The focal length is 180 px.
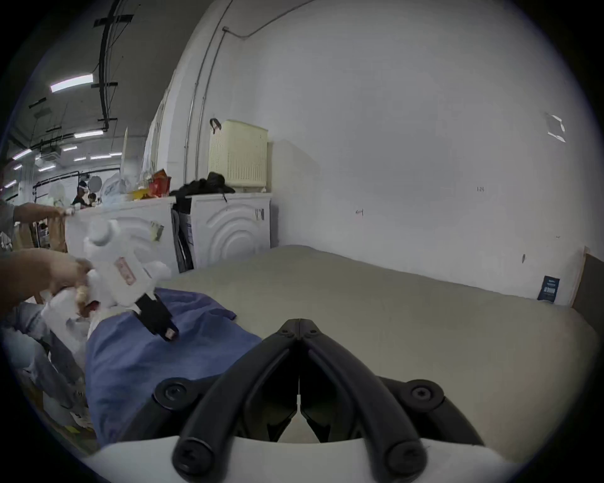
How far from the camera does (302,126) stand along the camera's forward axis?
107.7 centimetres

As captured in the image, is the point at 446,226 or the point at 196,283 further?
the point at 446,226

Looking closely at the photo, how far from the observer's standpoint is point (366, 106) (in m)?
0.792

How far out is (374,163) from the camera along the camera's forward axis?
854 mm

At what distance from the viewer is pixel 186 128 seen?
125.5 cm

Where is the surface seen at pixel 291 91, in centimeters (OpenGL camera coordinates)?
(-8.3, 117.5, -106.7)

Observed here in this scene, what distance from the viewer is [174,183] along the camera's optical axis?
133.2cm

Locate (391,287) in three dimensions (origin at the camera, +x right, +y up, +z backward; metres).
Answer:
(0.350, -0.179, -0.634)

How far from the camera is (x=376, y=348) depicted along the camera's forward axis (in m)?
0.335

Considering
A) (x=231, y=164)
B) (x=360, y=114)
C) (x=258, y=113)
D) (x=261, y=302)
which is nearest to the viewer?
(x=261, y=302)

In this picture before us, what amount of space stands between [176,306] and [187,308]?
0.034m

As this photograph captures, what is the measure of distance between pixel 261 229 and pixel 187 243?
49.0 cm

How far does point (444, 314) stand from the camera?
0.424 metres

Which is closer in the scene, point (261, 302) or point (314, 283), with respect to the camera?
point (261, 302)

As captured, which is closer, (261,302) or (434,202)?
(261,302)

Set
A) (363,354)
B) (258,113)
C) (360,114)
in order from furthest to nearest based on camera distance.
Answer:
1. (258,113)
2. (360,114)
3. (363,354)

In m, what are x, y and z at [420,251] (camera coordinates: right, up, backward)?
(0.598, -0.049, -0.775)

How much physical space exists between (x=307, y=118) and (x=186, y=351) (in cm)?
135.0

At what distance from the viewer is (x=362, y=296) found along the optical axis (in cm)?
57.3

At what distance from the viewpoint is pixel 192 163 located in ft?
4.702

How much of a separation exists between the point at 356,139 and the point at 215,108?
1.580m

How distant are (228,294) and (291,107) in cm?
131.4

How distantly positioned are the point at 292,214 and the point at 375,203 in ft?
1.920
